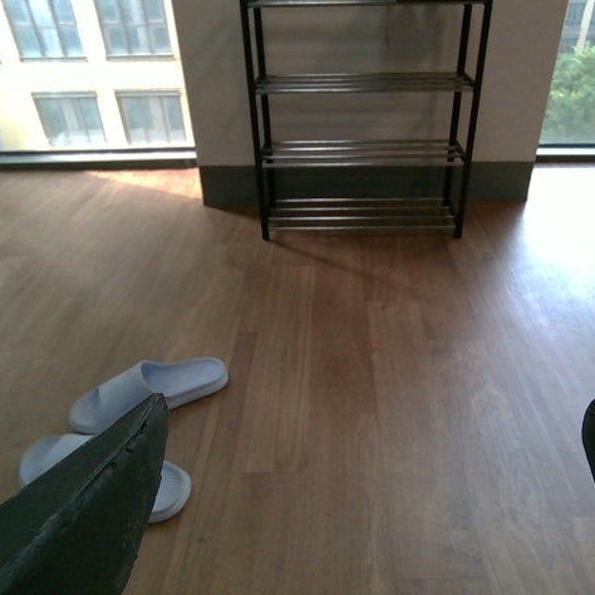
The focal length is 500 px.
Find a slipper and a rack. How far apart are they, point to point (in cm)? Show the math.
Slipper: at (188, 380), depth ≈ 80.3 cm
Rack: at (442, 212), depth ≈ 140.2 cm
Difference across the image ≈ 65.4 cm
Depth difference = 140.2 - 80.3 = 59.9 cm
Distance = √(difference across the image² + depth difference²) = √(65.4² + 59.9²) = 88.7 cm
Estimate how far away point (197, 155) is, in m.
1.34
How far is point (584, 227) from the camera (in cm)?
131.8
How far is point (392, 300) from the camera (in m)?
1.05
